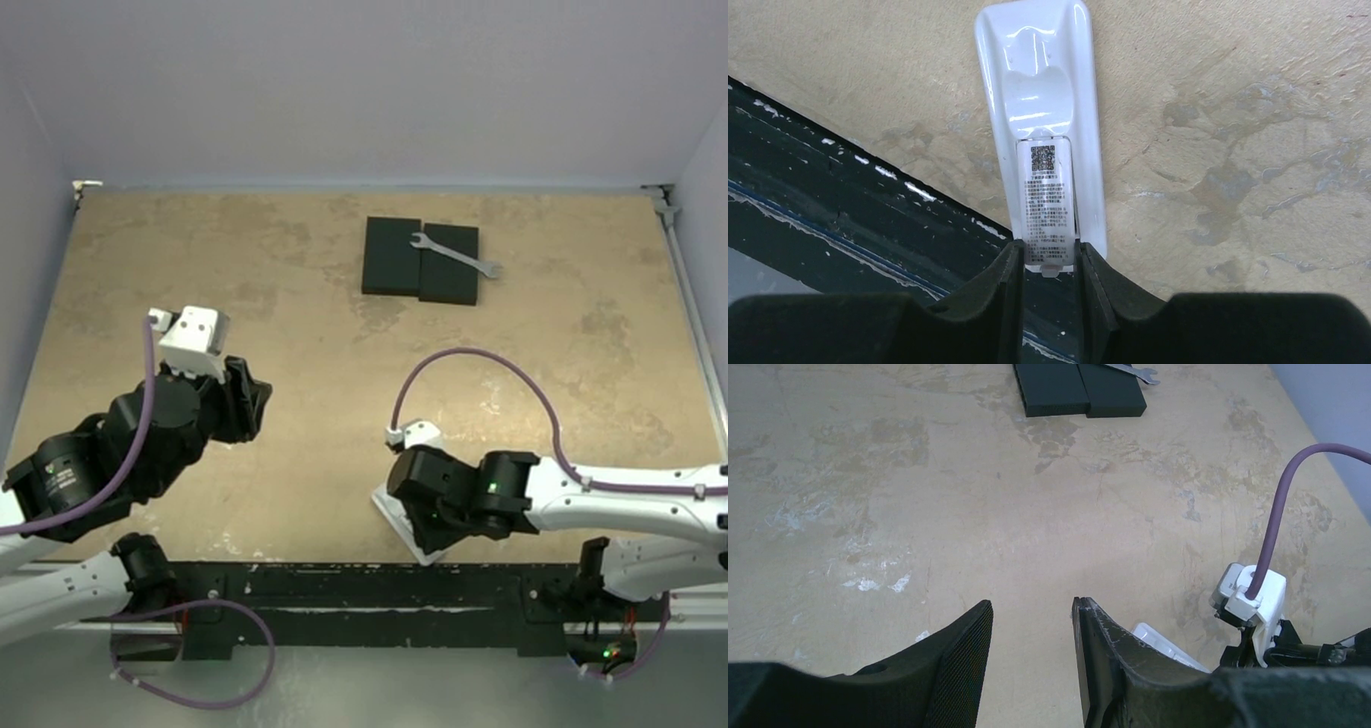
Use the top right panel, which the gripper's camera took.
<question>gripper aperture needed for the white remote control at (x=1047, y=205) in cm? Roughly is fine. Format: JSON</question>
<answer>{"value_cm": 2}</answer>
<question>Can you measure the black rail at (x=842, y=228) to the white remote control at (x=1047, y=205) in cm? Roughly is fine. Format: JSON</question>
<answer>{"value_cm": 14}</answer>
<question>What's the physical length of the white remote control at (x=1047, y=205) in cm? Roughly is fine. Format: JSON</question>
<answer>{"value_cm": 6}</answer>
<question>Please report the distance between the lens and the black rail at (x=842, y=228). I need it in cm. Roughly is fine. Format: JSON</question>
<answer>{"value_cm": 20}</answer>
